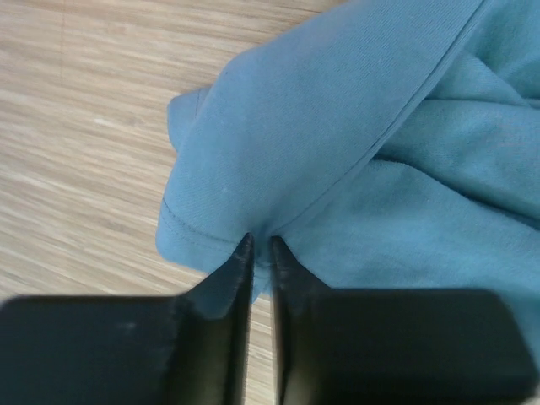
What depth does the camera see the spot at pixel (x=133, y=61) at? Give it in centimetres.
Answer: approx. 17.2 centimetres
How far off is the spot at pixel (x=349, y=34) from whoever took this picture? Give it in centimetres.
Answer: approx. 11.4 centimetres
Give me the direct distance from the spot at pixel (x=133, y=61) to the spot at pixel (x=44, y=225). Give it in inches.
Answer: approx. 5.3 inches
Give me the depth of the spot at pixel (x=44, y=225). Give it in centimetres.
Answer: approx. 22.6 centimetres
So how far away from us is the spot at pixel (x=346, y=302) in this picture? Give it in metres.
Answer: approx. 0.036 metres
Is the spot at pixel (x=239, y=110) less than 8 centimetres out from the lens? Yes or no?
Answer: no
